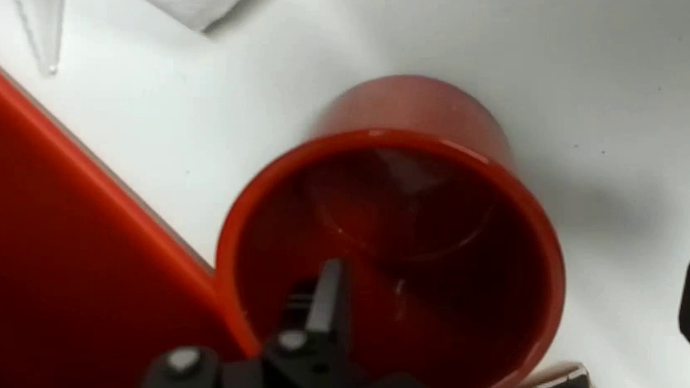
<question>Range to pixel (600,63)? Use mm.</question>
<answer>202 millimetres</answer>
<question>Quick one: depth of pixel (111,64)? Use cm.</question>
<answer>23.5 centimetres</answer>
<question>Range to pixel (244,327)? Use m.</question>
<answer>0.170 metres</answer>
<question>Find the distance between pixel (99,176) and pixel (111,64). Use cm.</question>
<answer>4.5 centimetres</answer>
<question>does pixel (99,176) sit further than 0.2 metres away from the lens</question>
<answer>yes</answer>
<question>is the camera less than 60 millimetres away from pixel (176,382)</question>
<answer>no</answer>
